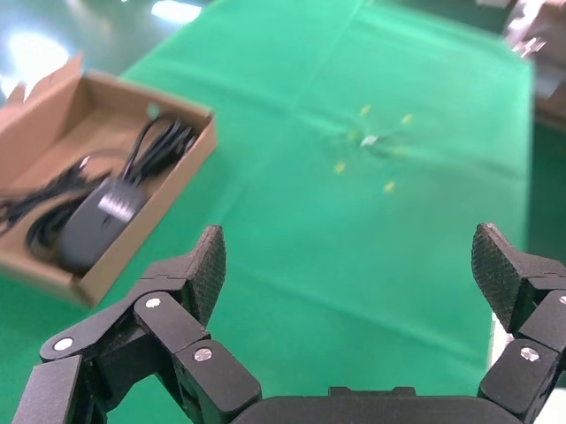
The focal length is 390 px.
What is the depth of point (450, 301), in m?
0.387
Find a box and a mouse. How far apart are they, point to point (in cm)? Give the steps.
Box: at (143, 225), depth ~ 38.6 cm
Mouse: at (95, 223), depth ~ 35.4 cm
Gap in the image plane ~ 3.0 cm
Depth gap = 38.6 - 35.4 = 3.2 cm
Distance = sqrt(gap in the image plane**2 + depth gap**2) = sqrt(3.0**2 + 3.2**2) = 4.4 cm
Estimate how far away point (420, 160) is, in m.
0.507
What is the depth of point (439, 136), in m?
0.540
